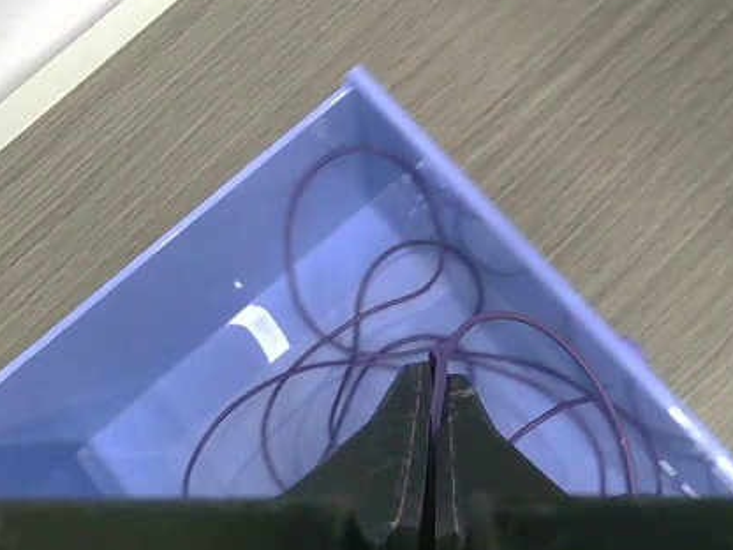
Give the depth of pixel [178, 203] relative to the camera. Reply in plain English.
29.1 centimeters, roughly.
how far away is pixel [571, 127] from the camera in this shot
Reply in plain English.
About 26.4 centimeters.
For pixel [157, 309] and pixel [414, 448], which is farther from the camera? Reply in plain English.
pixel [157, 309]
